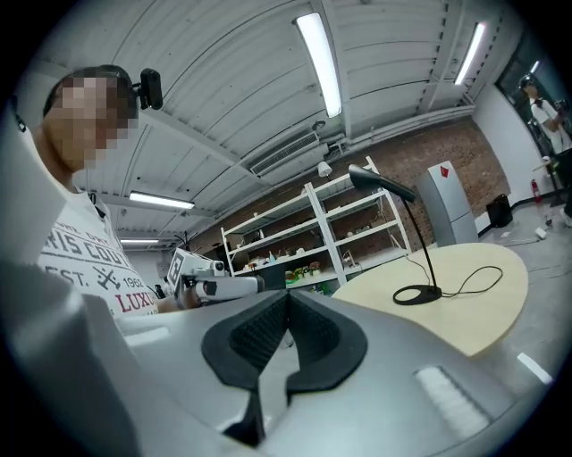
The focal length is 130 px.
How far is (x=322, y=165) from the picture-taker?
6.268ft

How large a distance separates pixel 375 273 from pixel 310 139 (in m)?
2.036

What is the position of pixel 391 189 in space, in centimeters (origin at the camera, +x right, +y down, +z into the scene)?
(40.8, -14.5, 44.1)

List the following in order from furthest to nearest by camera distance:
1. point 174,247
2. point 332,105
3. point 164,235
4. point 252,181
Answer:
point 174,247 → point 164,235 → point 252,181 → point 332,105

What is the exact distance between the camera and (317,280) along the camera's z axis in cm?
182.9

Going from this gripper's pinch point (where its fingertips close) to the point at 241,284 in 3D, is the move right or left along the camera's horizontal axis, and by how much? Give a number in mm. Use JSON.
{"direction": "left", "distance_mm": 54}

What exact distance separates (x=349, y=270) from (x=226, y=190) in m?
2.952

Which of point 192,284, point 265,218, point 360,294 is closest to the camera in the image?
point 192,284

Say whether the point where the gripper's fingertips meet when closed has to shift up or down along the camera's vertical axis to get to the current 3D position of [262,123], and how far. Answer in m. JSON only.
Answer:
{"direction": "up", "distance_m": 1.512}

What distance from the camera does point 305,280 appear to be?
79.91 inches

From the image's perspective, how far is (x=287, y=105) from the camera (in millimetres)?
1439

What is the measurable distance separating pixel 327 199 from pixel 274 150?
1.312 meters

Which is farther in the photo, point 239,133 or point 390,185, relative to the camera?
point 239,133

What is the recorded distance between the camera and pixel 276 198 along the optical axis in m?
2.903

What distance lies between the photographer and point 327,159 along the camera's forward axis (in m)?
2.403

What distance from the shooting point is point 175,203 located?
2.044 metres

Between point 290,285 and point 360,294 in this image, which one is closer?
point 360,294

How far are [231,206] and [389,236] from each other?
3524 millimetres

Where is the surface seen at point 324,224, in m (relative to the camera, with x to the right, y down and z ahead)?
(0.523, -0.030, 1.845)

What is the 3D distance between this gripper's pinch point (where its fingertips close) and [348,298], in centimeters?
76.2

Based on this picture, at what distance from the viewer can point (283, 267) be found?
5.975ft

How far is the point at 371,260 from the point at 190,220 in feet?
15.293

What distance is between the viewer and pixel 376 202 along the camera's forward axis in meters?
2.022

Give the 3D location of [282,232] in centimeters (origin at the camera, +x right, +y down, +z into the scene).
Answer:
(-7.3, 9.4, 213.1)

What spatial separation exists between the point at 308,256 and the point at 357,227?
103.9 centimetres

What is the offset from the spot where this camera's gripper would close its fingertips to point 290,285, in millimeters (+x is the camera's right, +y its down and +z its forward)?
(48, 878, 1930)

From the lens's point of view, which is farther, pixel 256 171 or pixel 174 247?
pixel 174 247
